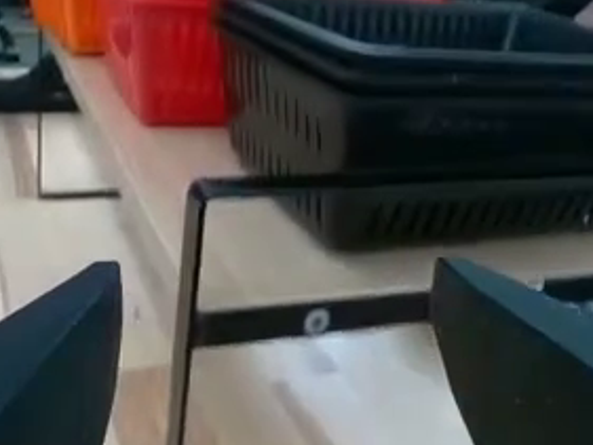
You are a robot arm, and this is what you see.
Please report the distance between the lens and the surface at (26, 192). 0.544 metres
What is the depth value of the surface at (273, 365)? 0.406 metres
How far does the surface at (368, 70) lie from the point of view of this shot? 0.189 metres
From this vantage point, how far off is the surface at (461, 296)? 0.100 metres
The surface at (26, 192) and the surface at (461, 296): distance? 0.509 metres
